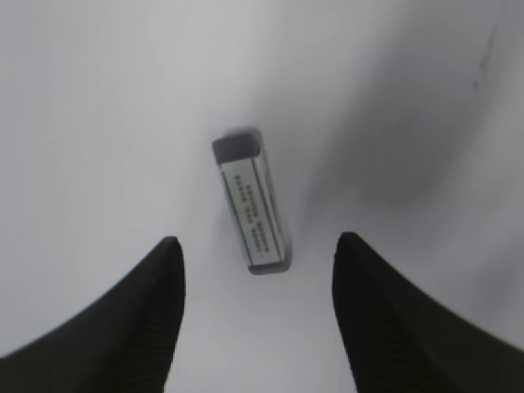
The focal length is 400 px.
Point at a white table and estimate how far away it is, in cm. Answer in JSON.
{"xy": [99, 107], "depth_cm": 14.6}
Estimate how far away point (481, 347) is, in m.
0.067
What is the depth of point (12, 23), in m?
0.137
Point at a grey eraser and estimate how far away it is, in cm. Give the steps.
Location: (250, 205)
Edges: (230, 209), (274, 197)
Size in pixels = sqrt((274 - 230)**2 + (209 - 197)**2) = 46 px
True size ~ 1.7 cm
Distance from the camera = focal length * true size / size in pixels = 400 * 1.7 / 46 = 14.8 cm
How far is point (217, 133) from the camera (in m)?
0.147
